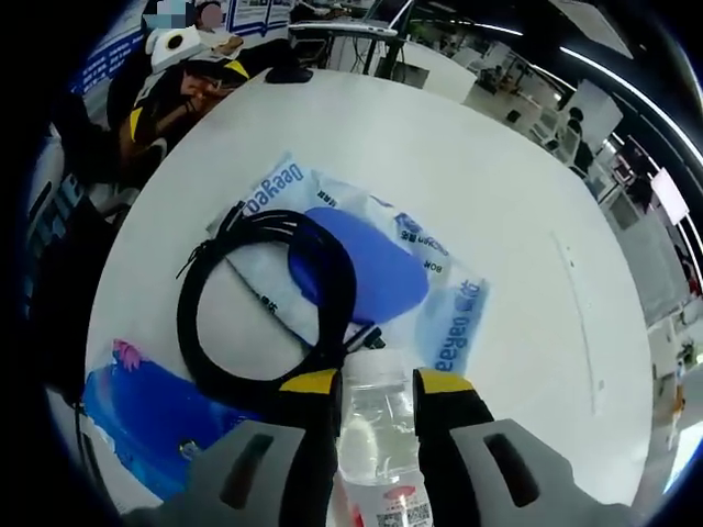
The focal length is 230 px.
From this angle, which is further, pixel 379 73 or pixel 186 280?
pixel 379 73

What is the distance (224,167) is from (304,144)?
98 millimetres

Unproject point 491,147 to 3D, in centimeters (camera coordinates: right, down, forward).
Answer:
(23.6, -24.4, 38.9)

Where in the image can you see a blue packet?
[148, 412]

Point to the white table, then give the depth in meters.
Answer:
(461, 176), 0.289 meters

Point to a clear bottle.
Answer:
[371,423]

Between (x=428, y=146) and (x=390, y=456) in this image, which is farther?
(x=428, y=146)

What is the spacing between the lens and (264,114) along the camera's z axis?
26.0cm

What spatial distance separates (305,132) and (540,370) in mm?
387

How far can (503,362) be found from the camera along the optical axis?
0.562 ft

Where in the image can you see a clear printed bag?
(439, 318)

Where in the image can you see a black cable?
(264,302)

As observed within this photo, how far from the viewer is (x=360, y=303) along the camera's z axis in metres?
0.15

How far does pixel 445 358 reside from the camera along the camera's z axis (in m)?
0.14

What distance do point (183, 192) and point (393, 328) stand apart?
239mm

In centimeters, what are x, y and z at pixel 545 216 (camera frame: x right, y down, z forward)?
(29.3, -8.7, 31.9)

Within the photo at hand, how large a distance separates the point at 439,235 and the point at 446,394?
16.4cm

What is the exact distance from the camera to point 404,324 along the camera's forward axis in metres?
0.15

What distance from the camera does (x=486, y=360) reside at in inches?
6.65

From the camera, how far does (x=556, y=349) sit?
0.19 m

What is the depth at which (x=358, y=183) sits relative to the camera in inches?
8.92

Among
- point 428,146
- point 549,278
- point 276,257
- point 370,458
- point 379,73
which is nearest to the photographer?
point 370,458
